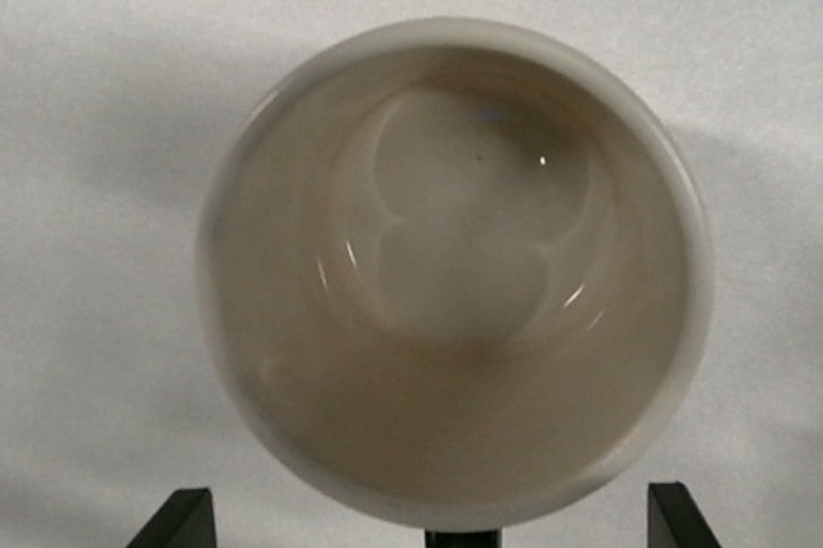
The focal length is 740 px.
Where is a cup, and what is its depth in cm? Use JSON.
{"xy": [454, 255], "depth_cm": 21.0}
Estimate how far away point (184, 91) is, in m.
0.21
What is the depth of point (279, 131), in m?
0.15
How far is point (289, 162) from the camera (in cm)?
16.6
